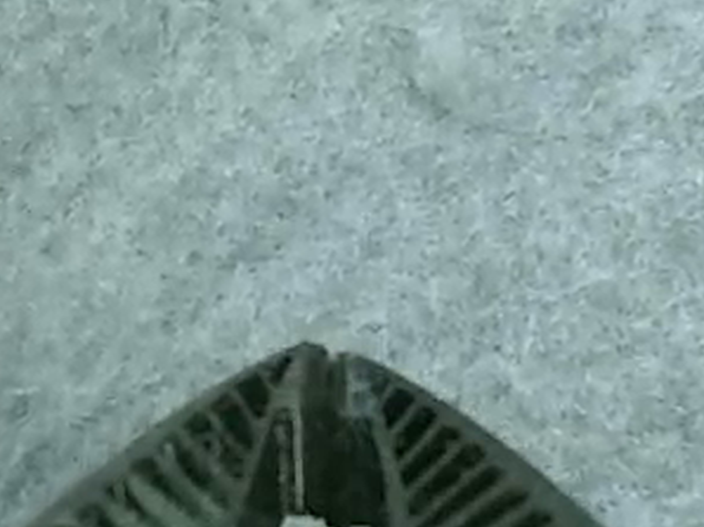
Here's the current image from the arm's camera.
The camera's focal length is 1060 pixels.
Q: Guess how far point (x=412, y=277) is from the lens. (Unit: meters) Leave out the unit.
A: 0.211
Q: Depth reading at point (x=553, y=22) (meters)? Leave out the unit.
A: 0.218
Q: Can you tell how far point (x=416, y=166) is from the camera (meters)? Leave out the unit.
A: 0.217
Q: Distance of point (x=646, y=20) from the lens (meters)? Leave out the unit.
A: 0.213
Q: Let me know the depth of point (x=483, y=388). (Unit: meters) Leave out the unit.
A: 0.202
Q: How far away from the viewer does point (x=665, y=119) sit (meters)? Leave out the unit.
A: 0.205
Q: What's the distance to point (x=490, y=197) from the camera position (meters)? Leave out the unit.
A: 0.211
